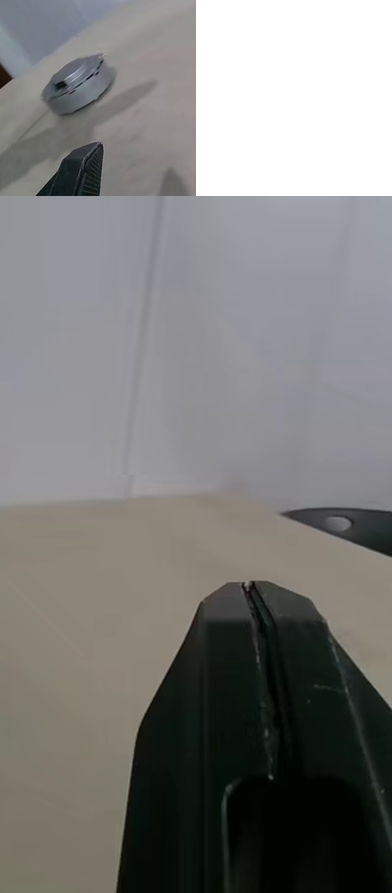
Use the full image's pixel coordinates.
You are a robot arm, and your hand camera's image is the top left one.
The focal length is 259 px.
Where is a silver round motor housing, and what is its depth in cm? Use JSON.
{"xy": [78, 84], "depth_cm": 30.1}
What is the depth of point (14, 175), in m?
0.27
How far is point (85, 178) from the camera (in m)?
0.07
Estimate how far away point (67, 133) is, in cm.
28.4
